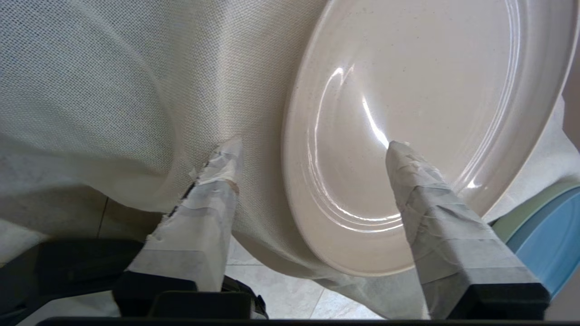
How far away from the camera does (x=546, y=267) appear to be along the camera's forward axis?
34.1 cm

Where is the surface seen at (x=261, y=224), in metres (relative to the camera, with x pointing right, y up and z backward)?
(-0.014, -0.028, -0.143)

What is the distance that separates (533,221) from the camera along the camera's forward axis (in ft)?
0.85

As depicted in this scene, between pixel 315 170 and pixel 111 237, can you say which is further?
pixel 111 237

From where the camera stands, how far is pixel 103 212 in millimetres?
584

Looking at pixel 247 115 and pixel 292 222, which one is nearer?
pixel 247 115

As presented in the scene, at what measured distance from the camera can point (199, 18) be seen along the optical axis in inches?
4.02

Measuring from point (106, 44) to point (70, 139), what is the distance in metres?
0.04

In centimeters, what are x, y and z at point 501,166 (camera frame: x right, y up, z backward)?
(14.7, 0.0, -20.4)

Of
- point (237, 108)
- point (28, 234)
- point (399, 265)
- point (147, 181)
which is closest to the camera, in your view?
point (237, 108)

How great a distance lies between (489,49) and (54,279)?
545 mm

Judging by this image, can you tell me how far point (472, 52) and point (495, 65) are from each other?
0.95 inches

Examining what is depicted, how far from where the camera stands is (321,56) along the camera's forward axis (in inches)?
4.84

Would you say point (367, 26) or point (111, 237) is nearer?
point (367, 26)

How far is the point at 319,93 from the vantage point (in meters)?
0.13

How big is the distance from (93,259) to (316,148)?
0.46 meters

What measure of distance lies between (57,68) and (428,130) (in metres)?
0.18

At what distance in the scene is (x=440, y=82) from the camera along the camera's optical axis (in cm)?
17.1

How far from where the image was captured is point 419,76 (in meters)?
0.16

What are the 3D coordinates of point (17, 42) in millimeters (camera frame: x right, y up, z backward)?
(-86, 39, -93)

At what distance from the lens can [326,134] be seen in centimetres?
13.9

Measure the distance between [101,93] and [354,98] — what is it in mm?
108

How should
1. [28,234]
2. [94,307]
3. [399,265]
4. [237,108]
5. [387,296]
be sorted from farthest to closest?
[28,234] → [94,307] → [387,296] → [399,265] → [237,108]
